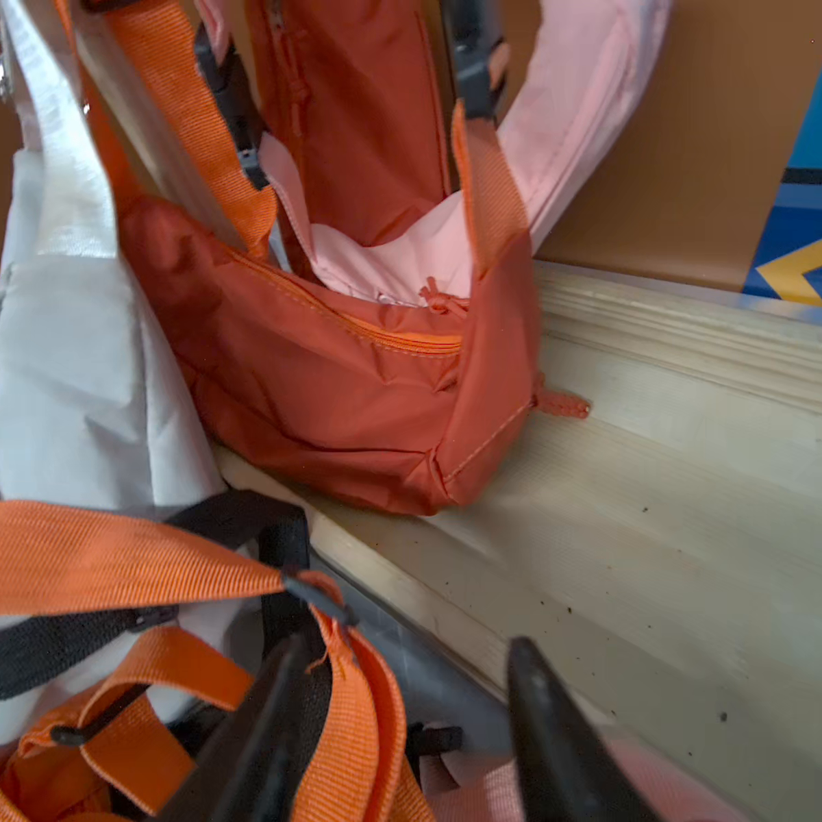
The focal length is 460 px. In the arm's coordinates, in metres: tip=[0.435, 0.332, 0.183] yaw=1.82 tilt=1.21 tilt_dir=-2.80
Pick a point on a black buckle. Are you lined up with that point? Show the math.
Black buckle: pixel (225, 78)
Where the gripper would land if lowered straight down: (489, 768)
Offset right in the picture ≈ -0.073 m
Offset up in the picture ≈ 0.213 m
Picture right, in the arm's axes = (cos(yaw), sin(yaw)) = (cos(1.82), sin(1.82)) = (-0.247, 0.969)
Picture up, in the arm's axes = (-sin(yaw), cos(yaw)) = (-0.969, -0.247)
Move = offset right * picture right + offset up * picture up = -0.073 * (-0.247, 0.969) + 0.213 * (-0.969, -0.247) = (-0.188, -0.123) m
New position = tip + move = (0.435, 0.332) + (-0.188, -0.123) = (0.247, 0.209) m
Distance to move = sqrt((-0.188)^2 + (-0.123)^2) = 0.225 m
Lined up (within 0.02 m)? 0.225 >= 0.02, so no
